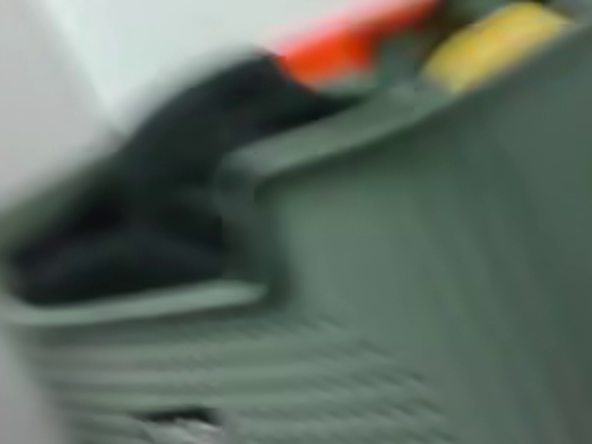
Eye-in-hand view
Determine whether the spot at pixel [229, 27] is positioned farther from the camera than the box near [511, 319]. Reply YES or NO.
YES
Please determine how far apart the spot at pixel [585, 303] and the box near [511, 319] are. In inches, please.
Around 0.8 inches, point to point.
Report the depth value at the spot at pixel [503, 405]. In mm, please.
Looks like 342 millimeters.
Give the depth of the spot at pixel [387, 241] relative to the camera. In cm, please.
Somewhere near 33.0 centimeters.
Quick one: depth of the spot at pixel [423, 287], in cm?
Its depth is about 33.3 centimeters.
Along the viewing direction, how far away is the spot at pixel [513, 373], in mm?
Depth: 335 millimeters.
